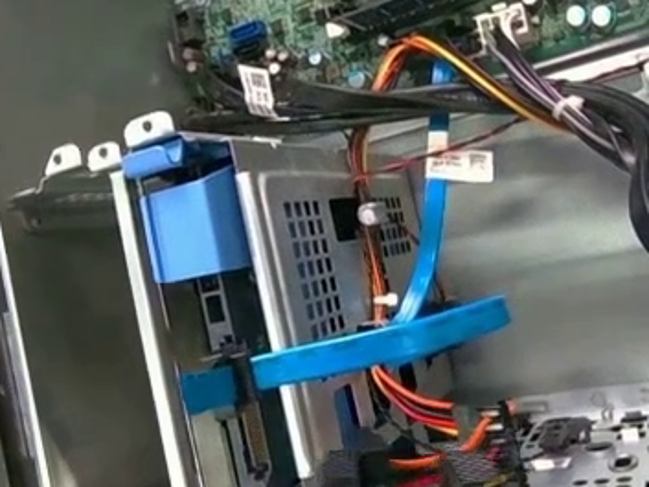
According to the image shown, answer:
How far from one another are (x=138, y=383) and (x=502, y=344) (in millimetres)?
159

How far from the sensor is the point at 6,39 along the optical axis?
0.265 m

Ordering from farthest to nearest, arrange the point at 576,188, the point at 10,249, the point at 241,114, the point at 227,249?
the point at 576,188
the point at 241,114
the point at 10,249
the point at 227,249

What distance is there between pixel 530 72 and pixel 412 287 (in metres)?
0.088

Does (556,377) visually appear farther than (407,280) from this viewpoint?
Yes

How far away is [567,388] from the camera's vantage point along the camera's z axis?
1.050 ft

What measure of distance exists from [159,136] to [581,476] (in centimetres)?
17.7

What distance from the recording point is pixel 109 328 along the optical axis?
28.8 centimetres

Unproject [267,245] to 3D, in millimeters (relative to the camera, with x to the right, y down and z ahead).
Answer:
(-16, 0, 212)

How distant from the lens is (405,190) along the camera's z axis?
31.7cm

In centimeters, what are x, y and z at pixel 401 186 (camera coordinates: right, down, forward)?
(3.4, -2.5, 31.6)

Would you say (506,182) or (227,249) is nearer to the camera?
(227,249)

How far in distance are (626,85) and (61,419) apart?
24.9cm

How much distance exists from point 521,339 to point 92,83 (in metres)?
0.216

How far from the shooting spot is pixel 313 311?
231 millimetres

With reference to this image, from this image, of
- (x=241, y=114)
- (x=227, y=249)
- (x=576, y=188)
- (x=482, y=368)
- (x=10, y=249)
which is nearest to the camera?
(x=227, y=249)

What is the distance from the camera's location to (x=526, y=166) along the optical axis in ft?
1.048

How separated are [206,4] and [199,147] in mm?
178

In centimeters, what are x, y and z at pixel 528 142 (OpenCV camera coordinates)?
(9.0, -4.5, 31.8)

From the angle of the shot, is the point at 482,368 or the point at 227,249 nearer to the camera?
the point at 227,249

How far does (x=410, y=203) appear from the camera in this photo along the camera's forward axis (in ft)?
1.036

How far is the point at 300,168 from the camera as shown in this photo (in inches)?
9.68

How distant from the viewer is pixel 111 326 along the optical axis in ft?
0.950
